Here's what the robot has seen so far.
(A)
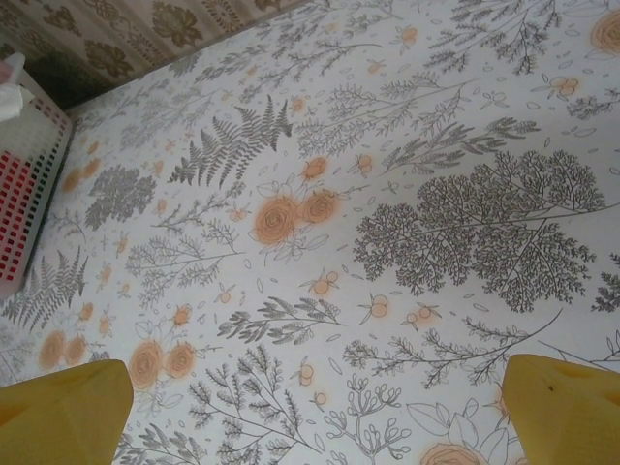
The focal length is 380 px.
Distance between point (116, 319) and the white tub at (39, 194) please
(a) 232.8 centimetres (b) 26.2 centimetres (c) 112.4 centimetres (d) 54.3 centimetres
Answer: (b) 26.2 centimetres
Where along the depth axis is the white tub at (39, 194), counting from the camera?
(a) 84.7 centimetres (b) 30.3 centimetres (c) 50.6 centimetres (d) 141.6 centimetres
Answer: (c) 50.6 centimetres
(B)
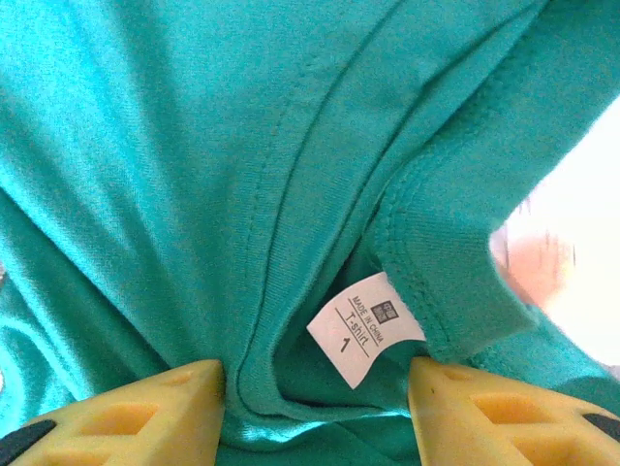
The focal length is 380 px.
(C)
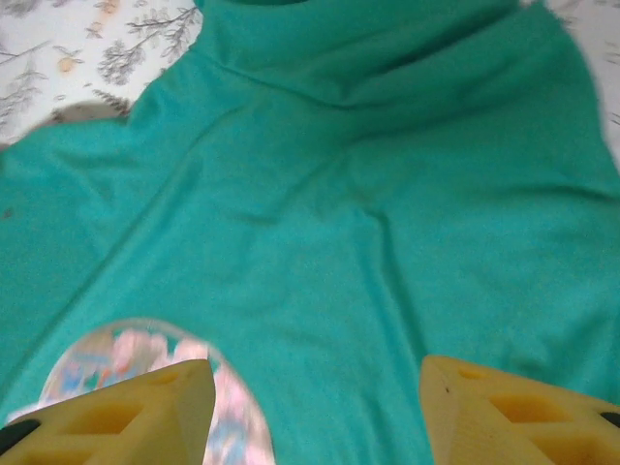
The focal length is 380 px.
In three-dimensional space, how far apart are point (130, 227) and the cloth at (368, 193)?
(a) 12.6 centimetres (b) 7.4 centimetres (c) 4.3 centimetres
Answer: (a) 12.6 centimetres
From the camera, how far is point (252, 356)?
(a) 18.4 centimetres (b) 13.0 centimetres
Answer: (a) 18.4 centimetres
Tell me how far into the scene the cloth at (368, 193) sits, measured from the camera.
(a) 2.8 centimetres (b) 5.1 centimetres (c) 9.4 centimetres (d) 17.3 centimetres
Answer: (d) 17.3 centimetres
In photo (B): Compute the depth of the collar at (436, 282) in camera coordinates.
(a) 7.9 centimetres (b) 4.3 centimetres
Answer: (a) 7.9 centimetres
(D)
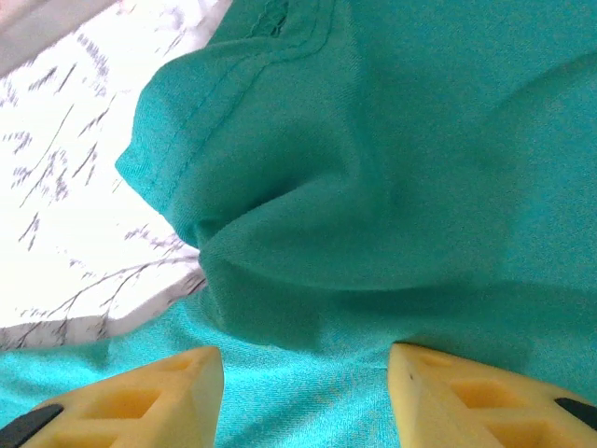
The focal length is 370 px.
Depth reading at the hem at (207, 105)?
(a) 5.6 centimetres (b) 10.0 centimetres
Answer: (b) 10.0 centimetres
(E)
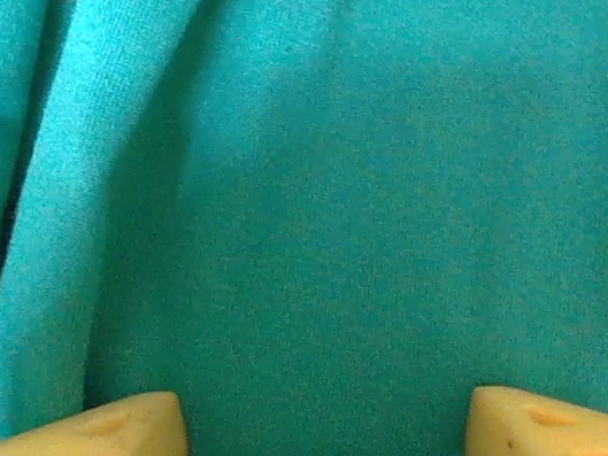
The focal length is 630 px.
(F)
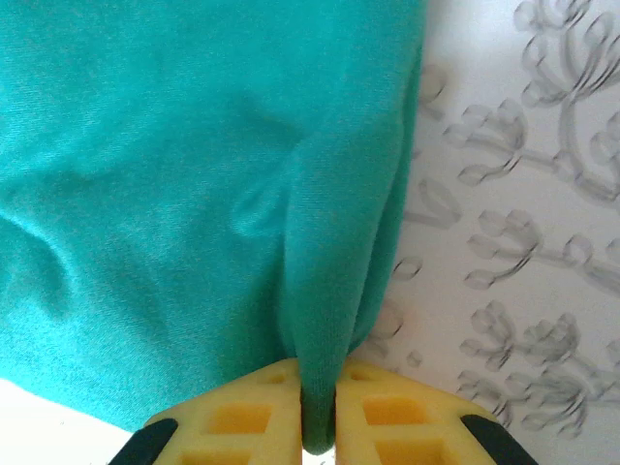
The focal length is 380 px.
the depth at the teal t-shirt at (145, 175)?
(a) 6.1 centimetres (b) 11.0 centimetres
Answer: (b) 11.0 centimetres
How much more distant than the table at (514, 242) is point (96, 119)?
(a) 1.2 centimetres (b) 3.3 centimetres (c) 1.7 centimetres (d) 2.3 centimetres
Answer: (b) 3.3 centimetres
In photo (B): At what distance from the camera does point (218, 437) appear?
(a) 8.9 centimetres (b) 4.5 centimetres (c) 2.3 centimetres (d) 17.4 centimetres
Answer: (a) 8.9 centimetres
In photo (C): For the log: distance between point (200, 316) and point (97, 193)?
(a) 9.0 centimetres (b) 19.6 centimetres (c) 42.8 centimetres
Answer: (a) 9.0 centimetres
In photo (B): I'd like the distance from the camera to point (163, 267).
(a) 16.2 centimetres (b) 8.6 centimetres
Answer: (b) 8.6 centimetres
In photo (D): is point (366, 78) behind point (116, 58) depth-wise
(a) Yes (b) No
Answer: (b) No
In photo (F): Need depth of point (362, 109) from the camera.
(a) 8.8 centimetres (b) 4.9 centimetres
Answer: (a) 8.8 centimetres
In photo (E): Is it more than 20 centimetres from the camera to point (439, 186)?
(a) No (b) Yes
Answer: (a) No
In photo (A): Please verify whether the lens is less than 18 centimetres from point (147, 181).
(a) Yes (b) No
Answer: (b) No
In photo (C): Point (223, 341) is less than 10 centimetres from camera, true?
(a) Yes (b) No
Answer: (b) No
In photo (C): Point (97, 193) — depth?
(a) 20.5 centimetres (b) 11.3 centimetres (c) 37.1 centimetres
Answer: (a) 20.5 centimetres
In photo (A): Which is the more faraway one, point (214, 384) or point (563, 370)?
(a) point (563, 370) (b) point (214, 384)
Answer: (b) point (214, 384)
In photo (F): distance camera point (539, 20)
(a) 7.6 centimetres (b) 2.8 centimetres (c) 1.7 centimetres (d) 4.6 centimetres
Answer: (a) 7.6 centimetres
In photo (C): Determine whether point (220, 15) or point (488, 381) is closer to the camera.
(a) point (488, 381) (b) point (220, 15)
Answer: (a) point (488, 381)
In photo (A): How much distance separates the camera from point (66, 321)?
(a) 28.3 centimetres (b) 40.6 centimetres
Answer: (b) 40.6 centimetres
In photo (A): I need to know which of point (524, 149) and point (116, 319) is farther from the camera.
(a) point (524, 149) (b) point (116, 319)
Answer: (b) point (116, 319)
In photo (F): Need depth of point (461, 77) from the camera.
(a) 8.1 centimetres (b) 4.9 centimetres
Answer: (a) 8.1 centimetres
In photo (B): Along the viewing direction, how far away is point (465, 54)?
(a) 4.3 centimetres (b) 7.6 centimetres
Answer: (b) 7.6 centimetres
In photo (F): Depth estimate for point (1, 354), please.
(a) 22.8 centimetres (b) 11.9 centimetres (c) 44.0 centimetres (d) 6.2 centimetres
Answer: (b) 11.9 centimetres
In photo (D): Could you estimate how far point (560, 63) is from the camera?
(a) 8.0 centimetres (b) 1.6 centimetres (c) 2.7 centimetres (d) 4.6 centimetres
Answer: (a) 8.0 centimetres
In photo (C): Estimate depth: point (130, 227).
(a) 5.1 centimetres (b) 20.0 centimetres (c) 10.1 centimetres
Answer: (b) 20.0 centimetres
